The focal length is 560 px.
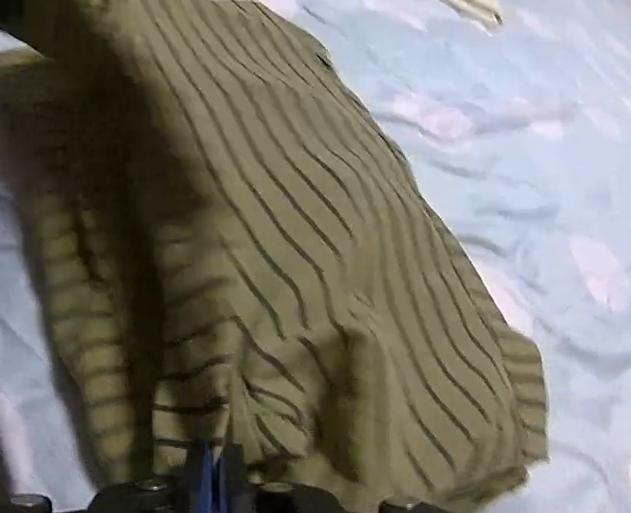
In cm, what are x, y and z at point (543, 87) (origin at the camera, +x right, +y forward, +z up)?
(24.8, 56.6, 18.2)

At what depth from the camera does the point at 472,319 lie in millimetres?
255

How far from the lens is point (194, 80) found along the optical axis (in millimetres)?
252

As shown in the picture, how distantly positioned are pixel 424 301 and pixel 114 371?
5.21 inches

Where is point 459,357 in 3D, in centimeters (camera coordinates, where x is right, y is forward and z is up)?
(6.2, 23.7, -4.1)

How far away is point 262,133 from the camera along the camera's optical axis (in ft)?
0.83

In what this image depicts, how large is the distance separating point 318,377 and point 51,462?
0.383 ft

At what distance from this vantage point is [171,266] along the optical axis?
21.1 cm

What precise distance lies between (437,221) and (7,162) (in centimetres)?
22.8

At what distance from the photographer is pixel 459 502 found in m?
0.23

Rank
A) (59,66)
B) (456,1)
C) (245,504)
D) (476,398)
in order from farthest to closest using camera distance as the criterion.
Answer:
(456,1)
(59,66)
(476,398)
(245,504)

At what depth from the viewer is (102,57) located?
0.795 feet

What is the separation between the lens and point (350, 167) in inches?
10.48

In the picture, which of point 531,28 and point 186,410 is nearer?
point 186,410

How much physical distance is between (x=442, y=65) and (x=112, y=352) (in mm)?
405

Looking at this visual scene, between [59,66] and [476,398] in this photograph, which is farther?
[59,66]

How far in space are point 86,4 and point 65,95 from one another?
0.194 ft

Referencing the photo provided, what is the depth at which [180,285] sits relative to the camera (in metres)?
0.21

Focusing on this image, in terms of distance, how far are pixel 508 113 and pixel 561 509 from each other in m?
0.34

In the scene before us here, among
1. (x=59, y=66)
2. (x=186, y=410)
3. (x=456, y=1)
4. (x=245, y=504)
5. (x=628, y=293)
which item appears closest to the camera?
(x=245, y=504)

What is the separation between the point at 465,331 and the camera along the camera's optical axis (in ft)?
0.81

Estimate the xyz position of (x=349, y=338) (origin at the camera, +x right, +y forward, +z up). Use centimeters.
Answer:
(1.3, 21.3, -3.0)

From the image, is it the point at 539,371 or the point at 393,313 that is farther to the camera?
the point at 539,371
